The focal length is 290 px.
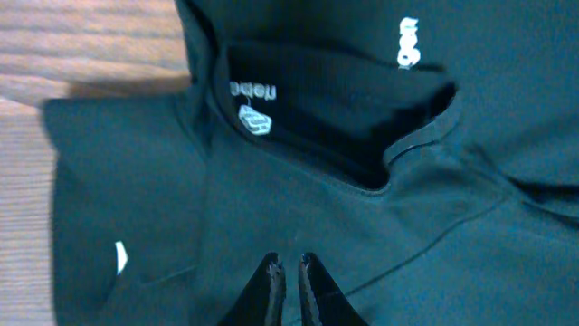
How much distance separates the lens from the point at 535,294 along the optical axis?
0.594 feet

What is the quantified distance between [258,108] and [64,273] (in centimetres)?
15.2

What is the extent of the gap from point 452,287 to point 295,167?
126 millimetres

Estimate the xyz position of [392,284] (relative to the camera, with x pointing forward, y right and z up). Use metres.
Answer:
(0.183, 0.063, -0.076)

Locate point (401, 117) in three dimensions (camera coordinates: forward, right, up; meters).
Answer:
(0.168, 0.062, 0.027)

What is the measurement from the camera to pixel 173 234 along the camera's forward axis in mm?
174

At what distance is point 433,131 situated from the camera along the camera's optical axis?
159 mm

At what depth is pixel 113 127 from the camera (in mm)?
145

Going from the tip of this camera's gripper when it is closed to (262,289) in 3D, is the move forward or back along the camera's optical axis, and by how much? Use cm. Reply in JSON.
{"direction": "back", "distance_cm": 2.7}

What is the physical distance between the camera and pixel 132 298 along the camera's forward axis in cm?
17.7

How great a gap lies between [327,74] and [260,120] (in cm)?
4.5

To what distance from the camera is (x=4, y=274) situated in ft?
0.58

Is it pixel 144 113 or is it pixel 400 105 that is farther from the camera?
pixel 400 105

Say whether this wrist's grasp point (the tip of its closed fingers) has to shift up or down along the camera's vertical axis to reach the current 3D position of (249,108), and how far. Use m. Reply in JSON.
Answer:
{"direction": "up", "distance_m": 0.064}

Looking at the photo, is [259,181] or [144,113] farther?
[259,181]

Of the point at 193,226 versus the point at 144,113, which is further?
the point at 193,226

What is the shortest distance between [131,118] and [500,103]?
0.20m

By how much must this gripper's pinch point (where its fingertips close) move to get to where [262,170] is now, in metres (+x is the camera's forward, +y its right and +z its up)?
(0.072, -0.016, 0.030)

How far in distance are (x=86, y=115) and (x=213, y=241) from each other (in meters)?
0.09

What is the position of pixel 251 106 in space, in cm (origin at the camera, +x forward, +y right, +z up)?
(15.9, -2.2, 3.1)

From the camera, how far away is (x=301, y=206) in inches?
6.82

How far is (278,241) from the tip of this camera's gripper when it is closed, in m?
0.08

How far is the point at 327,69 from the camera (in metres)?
0.16

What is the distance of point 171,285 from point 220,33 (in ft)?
0.49

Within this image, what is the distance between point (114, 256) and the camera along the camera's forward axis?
17.4 cm
